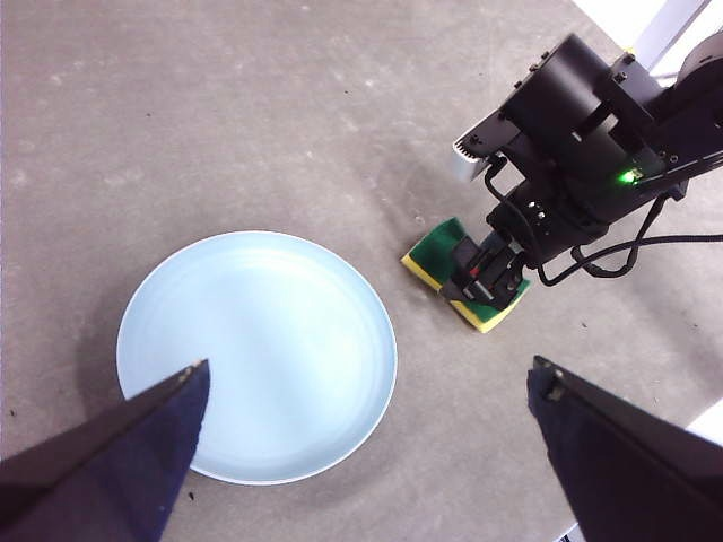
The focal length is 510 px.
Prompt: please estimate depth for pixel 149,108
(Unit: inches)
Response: Looks like 19.7in.

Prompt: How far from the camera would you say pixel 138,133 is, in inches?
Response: 18.9in or so.

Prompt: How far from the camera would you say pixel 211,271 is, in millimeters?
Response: Somewhere near 410mm.

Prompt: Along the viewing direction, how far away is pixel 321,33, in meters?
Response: Depth: 0.658m.

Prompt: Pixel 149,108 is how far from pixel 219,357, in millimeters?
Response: My estimate is 274mm.

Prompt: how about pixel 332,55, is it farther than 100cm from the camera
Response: no

